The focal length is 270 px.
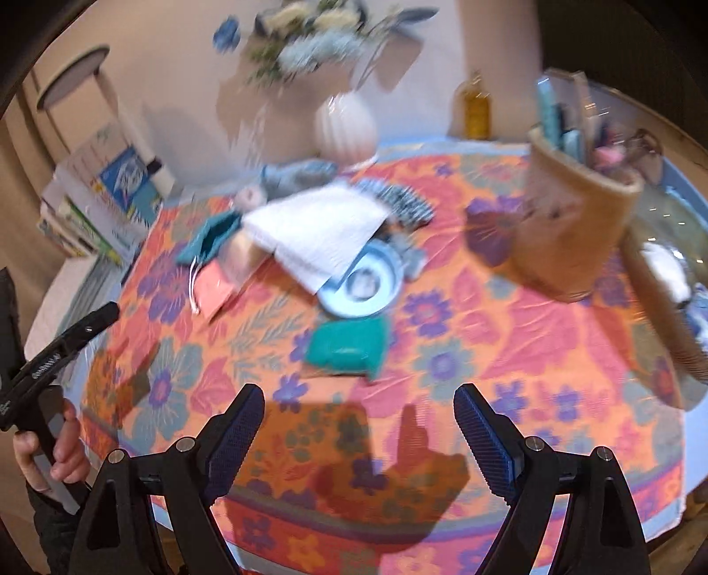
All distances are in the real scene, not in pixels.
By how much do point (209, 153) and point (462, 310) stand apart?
55.4 centimetres

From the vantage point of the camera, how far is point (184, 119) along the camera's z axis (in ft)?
1.16

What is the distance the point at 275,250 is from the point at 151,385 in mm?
211

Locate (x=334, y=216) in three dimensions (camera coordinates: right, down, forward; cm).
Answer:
(-1.8, -7.4, 19.8)

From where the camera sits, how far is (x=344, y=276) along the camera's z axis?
0.738ft

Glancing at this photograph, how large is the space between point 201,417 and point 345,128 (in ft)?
1.20

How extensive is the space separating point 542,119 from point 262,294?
29.0cm

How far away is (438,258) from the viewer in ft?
0.77

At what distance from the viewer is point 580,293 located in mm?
168

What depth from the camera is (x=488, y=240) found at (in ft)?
0.76

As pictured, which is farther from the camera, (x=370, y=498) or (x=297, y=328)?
(x=297, y=328)

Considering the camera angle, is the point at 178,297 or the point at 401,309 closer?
the point at 401,309

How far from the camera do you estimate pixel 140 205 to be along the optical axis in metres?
0.42

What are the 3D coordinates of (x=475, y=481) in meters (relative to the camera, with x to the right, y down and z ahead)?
(0.073, 0.104, 0.134)

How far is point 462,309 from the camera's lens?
0.20 metres

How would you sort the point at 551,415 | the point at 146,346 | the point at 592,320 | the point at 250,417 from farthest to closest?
the point at 146,346
the point at 592,320
the point at 551,415
the point at 250,417

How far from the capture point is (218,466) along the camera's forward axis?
0.06m

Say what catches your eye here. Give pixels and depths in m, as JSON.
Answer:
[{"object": "small green cloth", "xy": [350, 345], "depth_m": 0.177}, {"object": "white towel", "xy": [319, 230], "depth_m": 0.197}, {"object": "bench", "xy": [553, 336], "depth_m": 0.168}]
